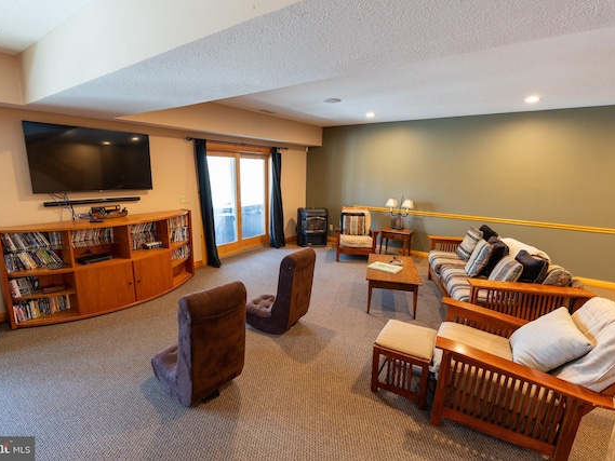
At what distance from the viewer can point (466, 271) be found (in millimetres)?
3379

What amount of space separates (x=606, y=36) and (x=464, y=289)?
2191mm

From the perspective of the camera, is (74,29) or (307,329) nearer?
(74,29)

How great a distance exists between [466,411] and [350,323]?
143cm

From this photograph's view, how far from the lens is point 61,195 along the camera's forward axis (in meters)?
3.21

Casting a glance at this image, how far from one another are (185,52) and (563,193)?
5.41m

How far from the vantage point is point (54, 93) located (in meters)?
2.19

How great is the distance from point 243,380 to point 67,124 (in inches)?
127

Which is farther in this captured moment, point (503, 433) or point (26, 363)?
point (26, 363)

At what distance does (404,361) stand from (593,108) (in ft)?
15.5

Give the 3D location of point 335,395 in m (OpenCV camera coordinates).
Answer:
(0.20, 1.20, 2.12)

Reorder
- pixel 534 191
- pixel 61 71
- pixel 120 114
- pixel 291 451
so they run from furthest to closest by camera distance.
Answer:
pixel 534 191
pixel 120 114
pixel 61 71
pixel 291 451

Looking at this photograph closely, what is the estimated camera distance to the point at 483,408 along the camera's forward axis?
176 cm

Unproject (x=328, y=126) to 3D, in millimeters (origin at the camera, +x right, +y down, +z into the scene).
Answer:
(441, -2231, 6280)

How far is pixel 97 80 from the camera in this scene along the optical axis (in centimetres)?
185

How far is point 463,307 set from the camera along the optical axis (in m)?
2.30

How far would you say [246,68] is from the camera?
1.64 metres

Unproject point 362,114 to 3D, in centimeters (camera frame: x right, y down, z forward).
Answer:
(93, -196, 494)

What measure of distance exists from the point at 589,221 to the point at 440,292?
260 cm

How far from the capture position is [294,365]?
7.99ft

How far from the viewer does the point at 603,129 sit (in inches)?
161

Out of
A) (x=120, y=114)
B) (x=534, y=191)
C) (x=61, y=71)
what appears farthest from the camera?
(x=534, y=191)

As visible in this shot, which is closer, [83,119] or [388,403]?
[388,403]
